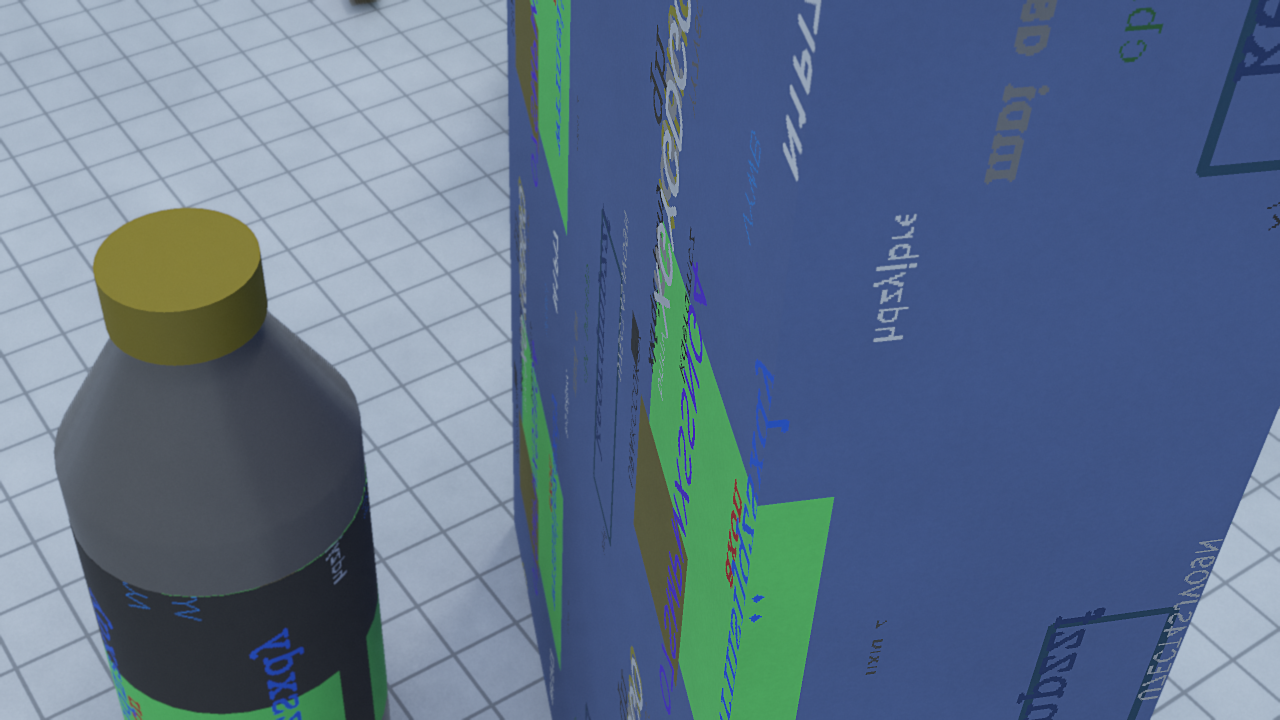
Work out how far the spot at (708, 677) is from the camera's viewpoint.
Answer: It's 21.7 centimeters away.
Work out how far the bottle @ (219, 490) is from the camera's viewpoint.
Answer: It's 32.3 centimeters away.
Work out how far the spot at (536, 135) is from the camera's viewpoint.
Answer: It's 33.2 centimeters away.
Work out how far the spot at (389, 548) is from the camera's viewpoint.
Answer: It's 46.1 centimeters away.
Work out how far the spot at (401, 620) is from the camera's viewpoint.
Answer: It's 44.4 centimeters away.
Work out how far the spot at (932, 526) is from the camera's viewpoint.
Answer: It's 18.9 centimeters away.
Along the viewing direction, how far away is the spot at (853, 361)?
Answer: About 16.9 centimeters from the camera.
